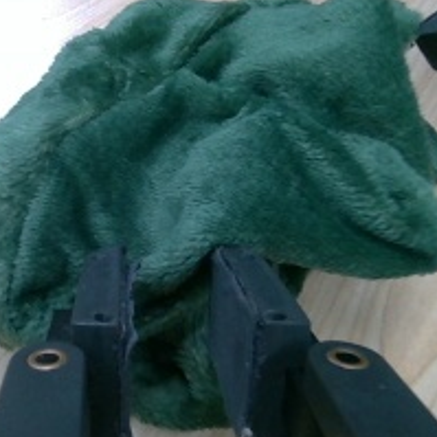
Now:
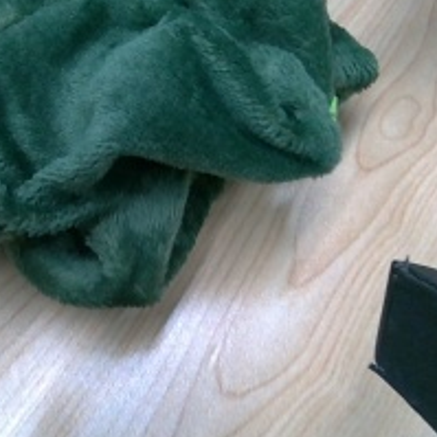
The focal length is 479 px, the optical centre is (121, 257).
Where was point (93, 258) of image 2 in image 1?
[178, 374]
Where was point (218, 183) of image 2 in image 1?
[298, 277]
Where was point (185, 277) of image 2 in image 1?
hidden
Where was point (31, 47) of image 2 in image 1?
[111, 145]
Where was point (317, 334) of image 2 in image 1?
out of view
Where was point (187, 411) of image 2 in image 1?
out of view
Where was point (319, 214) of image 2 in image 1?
[405, 313]
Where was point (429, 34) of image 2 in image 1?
out of view
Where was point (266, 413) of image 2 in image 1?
out of view
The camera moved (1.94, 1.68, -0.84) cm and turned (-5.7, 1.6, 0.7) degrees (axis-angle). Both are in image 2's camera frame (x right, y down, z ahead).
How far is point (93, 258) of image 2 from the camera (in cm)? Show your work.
In image 1: (178, 374)
Lens distortion: small
Corrected for the turn = (178, 374) rotated by (5.7, -1.6, -0.7) degrees = (165, 324)
Disparity in x = 165 - 93 = 72 px
Pixels from centre = 165 - 121 = 44 px
Depth = (focal length × move right - pixels from centre × move ahead) / disparity = (479 × 1.94 - 44 × (-0.84)) / 72 = (929.26 - (-36.96)) / 72 = 966.22 / 72 = 13.4 cm
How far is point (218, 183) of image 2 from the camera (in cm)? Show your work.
In image 1: (298, 277)
Lens distortion: small
Corrected for the turn = (298, 277) rotated by (5.7, -1.6, -0.7) degrees = (283, 227)
Disparity in x = 283 - 218 = 65 px
Pixels from centre = 283 - 121 = 162 px
Depth = (focal length × move right - pixels from centre × move ahead) / disparity = (479 × 1.94 - 162 × (-0.84)) / 65 = (929.26 - (-136.08)) / 65 = 1065.34 / 65 = 16.4 cm
